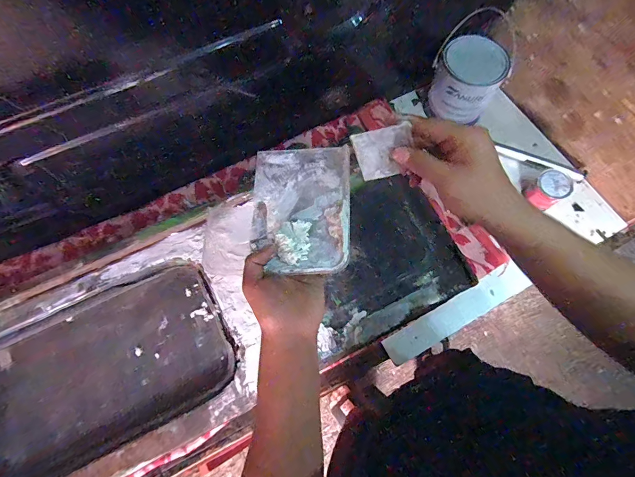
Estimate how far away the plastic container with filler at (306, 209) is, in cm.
38.8
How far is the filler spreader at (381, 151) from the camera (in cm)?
33.4
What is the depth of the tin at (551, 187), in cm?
77.2
